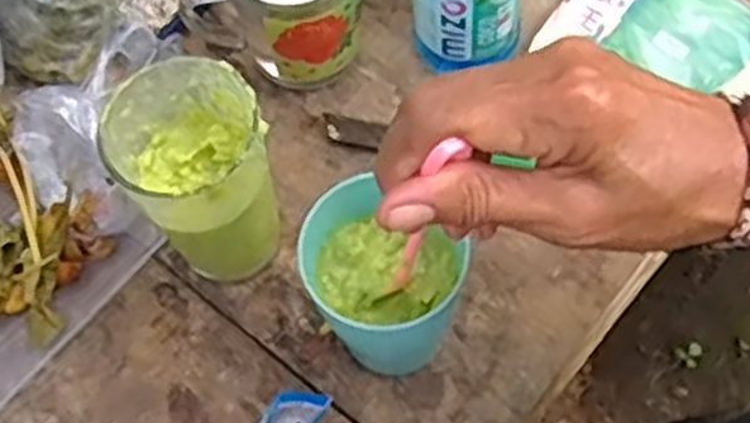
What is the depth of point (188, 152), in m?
0.421
